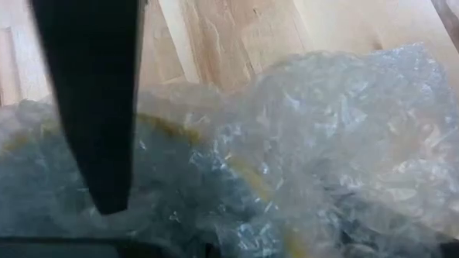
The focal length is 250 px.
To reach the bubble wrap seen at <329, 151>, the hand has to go right.
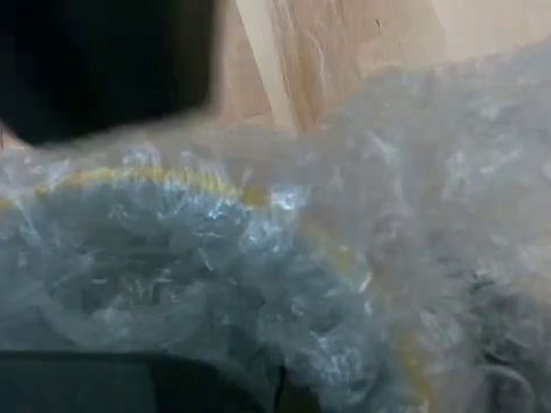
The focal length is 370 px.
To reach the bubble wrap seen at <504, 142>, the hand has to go right.
